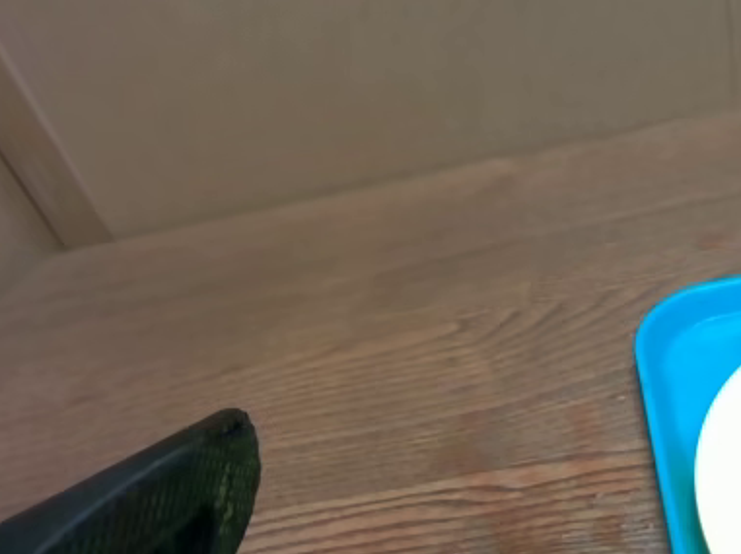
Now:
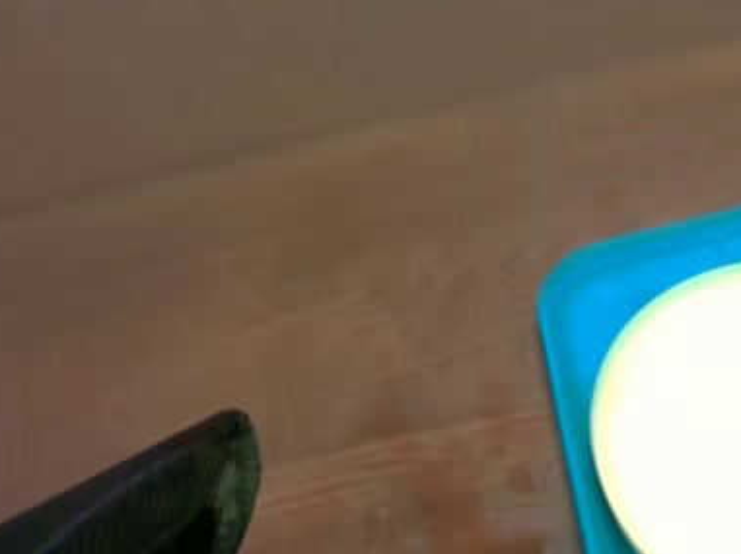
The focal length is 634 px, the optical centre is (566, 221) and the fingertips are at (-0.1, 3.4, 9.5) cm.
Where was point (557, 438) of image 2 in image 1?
[654, 490]
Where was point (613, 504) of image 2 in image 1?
out of view
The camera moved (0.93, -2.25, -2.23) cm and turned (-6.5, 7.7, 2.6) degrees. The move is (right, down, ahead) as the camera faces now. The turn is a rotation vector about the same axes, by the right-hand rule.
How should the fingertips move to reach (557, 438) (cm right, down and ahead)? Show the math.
Same point in image 1: (654, 490)
Lens distortion: small
Without the rotation = (654, 490) rotated by (6.5, -7.7, -2.6) degrees = (576, 404)
Shift in y = 404 − 438 = -34 px
Pixels from centre = 404 − 221 = 183 px
Depth = (focal length × move down − pixels from centre × move ahead) / shift = (634 × (-2.25) − 183 × (-2.23)) / (-34) = (-1426.5 − (-408.09)) / (-34) = -1018.41 / (-34) = 30.0 cm
Right of the camera = (x − centre x) × depth / focal length = (557 − 566) × 30.0 / 634 = -0.4 cm
Down from the camera = (y − centre y) × depth / focal length = (438 − 221) × 30.0 / 634 = 10.3 cm
From the fingertips = (right, down, depth) − fingertips = (-0.4, 10.3, 30.0) − (-0.1, 3.4, 9.5) = (-0.3, 6.9, 20.5) cm
If I closed now, would that point be between the fingertips? no
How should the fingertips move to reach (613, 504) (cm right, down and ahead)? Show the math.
Same point in image 1: out of view, so can't triangulate
Depth ≈ 26.3 cm
Right of the camera = (x − centre x) × depth / focal length = (613 − 566) × 26.3 / 634 = 1.9 cm
Down from the camera = (y − centre y) × depth / focal length = (504 − 221) × 26.3 / 634 = 11.7 cm
From the fingertips = (right, down, depth) − fingertips = (1.9, 11.7, 26.3) − (-0.1, 3.4, 9.5) = (2.0, 8.3, 16.8) cm
If I closed now, would that point be between the fingertips? no
